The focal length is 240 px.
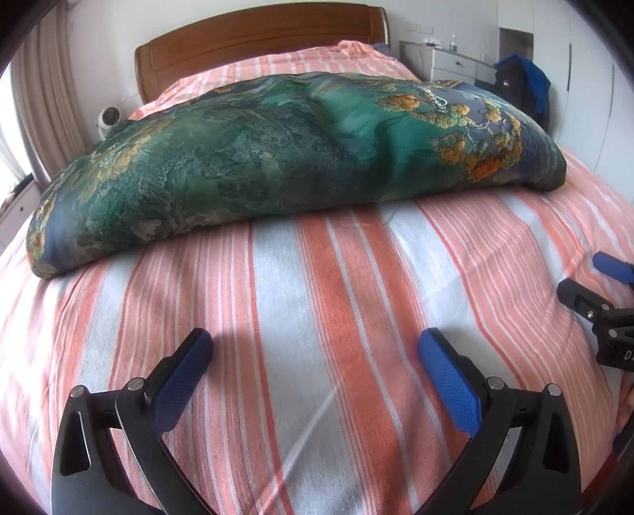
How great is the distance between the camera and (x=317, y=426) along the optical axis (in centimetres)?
8.8

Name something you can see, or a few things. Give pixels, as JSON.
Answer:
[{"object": "wooden headboard", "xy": [257, 43]}, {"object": "small white fan", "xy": [109, 119]}, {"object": "thick green quilt", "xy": [277, 159]}]

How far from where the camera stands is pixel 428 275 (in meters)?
0.14

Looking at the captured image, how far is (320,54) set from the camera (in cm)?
112.0

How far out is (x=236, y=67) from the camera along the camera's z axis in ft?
3.44

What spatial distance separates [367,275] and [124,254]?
193 mm

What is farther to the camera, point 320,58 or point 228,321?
point 320,58

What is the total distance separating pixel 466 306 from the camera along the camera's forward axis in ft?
0.40

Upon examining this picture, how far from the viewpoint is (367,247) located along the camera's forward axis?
0.15 m

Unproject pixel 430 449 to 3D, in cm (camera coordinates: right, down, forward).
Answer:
(5.2, 8.4, 7.7)

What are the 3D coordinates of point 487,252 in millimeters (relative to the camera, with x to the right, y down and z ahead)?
(122, -7, 143)

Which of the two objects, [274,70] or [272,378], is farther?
[274,70]

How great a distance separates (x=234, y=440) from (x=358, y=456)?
0.180ft

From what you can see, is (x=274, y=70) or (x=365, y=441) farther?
(x=274, y=70)

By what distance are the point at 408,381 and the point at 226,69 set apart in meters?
1.64

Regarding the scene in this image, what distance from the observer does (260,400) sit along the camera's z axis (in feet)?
0.32

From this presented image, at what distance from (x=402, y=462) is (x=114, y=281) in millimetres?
219

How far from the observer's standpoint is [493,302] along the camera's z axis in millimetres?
122
